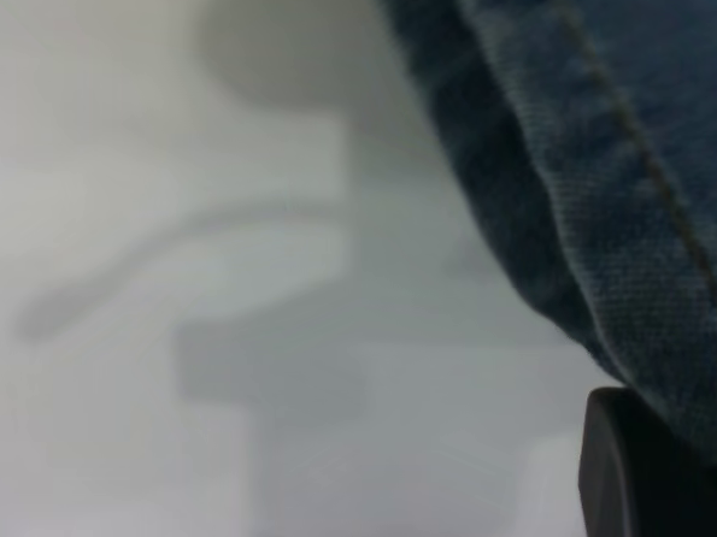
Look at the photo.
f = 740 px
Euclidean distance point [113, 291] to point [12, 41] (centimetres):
5.8
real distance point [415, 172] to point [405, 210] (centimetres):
0.9
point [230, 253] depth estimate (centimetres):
16.8
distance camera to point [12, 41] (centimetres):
16.1
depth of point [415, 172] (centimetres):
16.7
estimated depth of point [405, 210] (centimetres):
16.8
